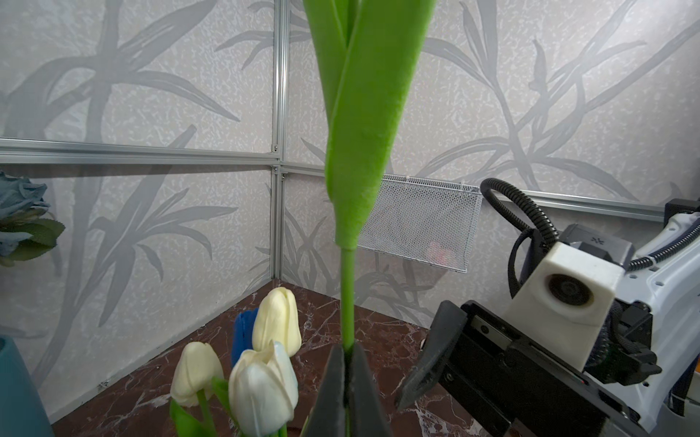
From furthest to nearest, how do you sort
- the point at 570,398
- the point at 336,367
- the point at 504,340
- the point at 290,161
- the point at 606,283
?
the point at 290,161 → the point at 504,340 → the point at 570,398 → the point at 606,283 → the point at 336,367

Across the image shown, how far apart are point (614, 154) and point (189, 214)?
3.122 ft

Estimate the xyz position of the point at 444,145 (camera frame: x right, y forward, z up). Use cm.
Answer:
(25.0, 64.0, 17.6)

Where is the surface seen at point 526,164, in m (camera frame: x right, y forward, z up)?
(0.422, 0.580, 0.119)

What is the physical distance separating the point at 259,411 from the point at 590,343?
195 mm

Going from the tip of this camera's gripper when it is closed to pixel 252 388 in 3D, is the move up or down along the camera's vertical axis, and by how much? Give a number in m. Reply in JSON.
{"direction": "down", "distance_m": 0.035}

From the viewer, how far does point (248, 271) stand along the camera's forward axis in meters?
0.790

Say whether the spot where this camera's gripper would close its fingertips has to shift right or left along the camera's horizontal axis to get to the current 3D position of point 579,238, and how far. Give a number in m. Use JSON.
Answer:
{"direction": "right", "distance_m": 0.135}

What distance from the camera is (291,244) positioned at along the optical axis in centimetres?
87.4

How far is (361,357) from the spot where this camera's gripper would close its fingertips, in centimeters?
1.3

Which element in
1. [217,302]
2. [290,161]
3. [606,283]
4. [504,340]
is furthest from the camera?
[290,161]

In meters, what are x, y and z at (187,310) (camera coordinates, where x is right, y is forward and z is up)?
(-0.403, 0.611, -0.216)

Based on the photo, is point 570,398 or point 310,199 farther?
point 310,199

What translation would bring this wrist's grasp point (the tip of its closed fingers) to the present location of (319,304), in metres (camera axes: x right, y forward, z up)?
(-0.087, 0.637, -0.193)

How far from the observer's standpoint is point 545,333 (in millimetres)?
167

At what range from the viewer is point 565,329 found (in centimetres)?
15.4

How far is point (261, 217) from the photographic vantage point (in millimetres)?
811

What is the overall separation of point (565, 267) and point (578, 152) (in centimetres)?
58.4

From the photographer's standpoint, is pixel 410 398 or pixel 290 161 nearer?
pixel 410 398

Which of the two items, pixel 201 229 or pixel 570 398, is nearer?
pixel 570 398

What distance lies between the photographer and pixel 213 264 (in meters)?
0.665

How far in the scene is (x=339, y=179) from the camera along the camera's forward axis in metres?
0.076

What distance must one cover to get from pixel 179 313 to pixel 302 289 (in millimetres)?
333

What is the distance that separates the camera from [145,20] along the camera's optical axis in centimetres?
44.1

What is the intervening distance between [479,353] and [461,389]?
3.2 centimetres

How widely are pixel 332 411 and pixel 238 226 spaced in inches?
28.99

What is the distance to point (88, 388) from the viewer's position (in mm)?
442
